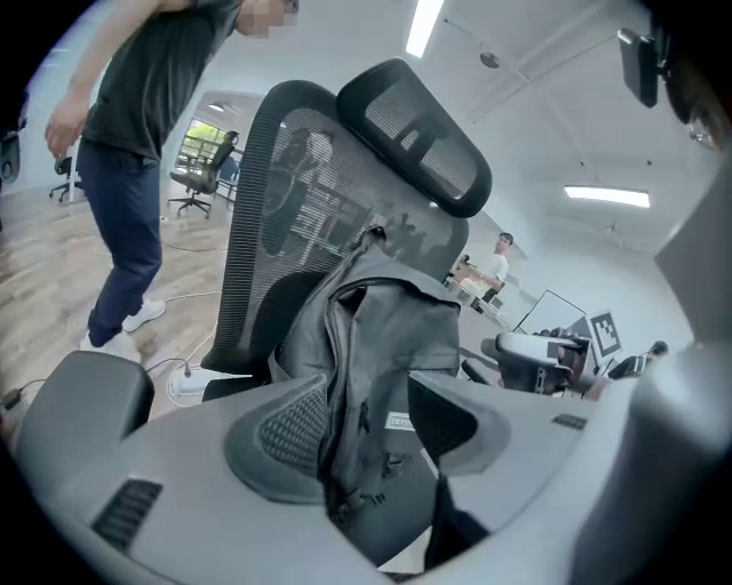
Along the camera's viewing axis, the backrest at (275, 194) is 21.1 centimeters out.
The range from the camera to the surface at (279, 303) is 27.7 centimeters.
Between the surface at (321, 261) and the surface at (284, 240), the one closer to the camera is the surface at (284, 240).
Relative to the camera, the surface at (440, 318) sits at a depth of 25.0 centimeters.
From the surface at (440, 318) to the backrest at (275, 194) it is 30.6 centimeters.
